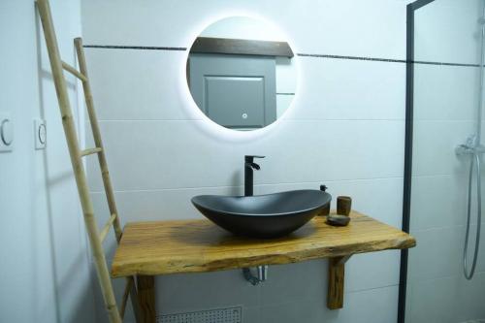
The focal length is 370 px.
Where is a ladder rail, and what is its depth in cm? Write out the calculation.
Pixel: (97, 138)
Edges: (76, 39), (118, 242)
Span in the image = √((118 - 76)² + (242 - 39)²) = 207 px
Physical span ≈ 92.1 cm
Depth = focal length · physical span / span in the image = 370 · 92.1 / 207 = 164.6 cm
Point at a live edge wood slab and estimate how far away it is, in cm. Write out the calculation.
Pixel: (245, 252)
Edges: (114, 255), (414, 241)
Span in the image = √((414 - 114)² + (255 - 241)²) = 300 px
Physical span ≈ 118.9 cm
Depth = focal length · physical span / span in the image = 370 · 118.9 / 300 = 146.6 cm
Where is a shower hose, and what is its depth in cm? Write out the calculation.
Pixel: (468, 215)
Edges: (468, 279), (476, 151)
Span in the image = √((476 - 468)² + (279 - 151)²) = 128 px
Physical span ≈ 65.3 cm
Depth = focal length · physical span / span in the image = 370 · 65.3 / 128 = 188.8 cm
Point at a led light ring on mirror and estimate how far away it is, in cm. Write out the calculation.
Pixel: (210, 122)
Edges: (219, 137), (259, 16)
Span in the image = √((259 - 219)² + (137 - 16)²) = 127 px
Physical span ≈ 63.0 cm
Depth = focal length · physical span / span in the image = 370 · 63.0 / 127 = 183.5 cm
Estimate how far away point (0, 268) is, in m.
1.054
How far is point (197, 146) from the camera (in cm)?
181.7
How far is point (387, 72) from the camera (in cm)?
201.9
